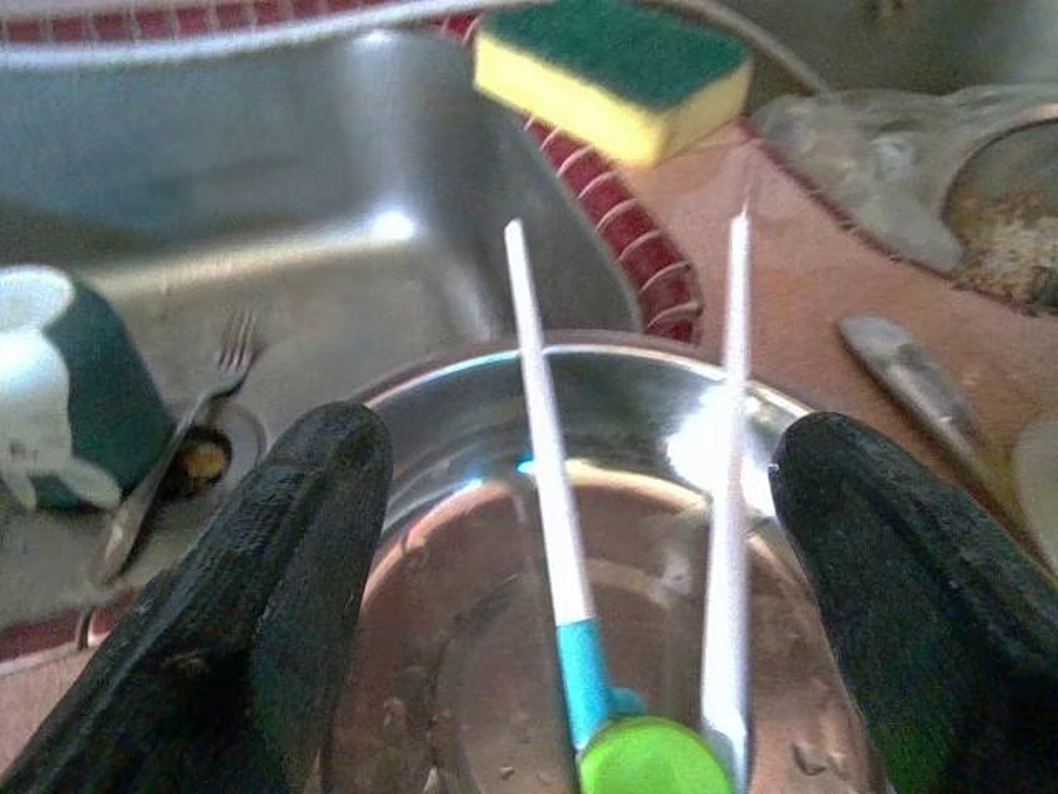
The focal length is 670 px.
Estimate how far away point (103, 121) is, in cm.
34.3
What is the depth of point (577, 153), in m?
0.262
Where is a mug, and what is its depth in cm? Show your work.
Location: (86, 420)
Edge pixels: (86, 286), (86, 503)
Size in pixels = 503 - 286 = 217 px
Real size ~ 10.5 cm
Distance = focal length * real size / size in pixels = 670 * 10.5 / 217 = 32.4 cm
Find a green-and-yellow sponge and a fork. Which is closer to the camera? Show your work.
Green-and-yellow sponge: pixel (637, 81), depth ~ 24.5 cm
Fork: pixel (237, 354), depth ~ 40.0 cm
Comparison: 24.5 < 40.0
Answer: green-and-yellow sponge
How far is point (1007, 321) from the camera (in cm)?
19.8
